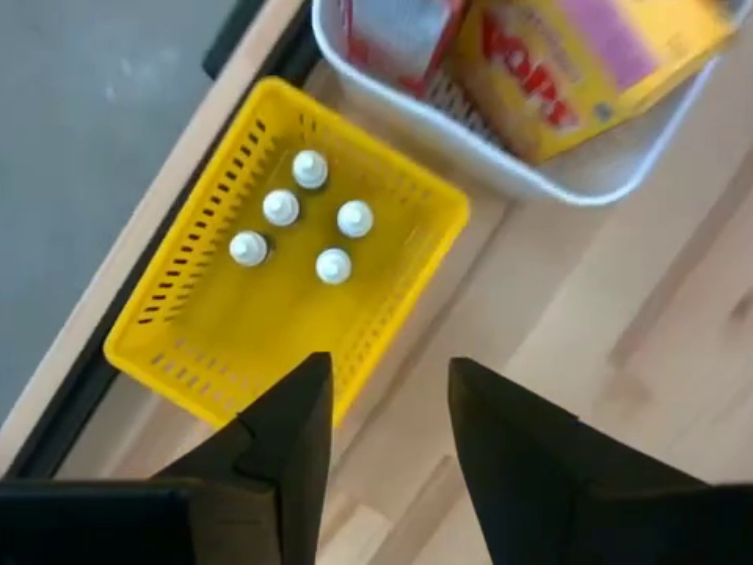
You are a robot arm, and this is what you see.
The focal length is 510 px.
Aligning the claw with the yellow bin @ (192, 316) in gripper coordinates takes 10 cm to the left and 6 cm down.
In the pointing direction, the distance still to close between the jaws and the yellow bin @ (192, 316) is 17 cm.
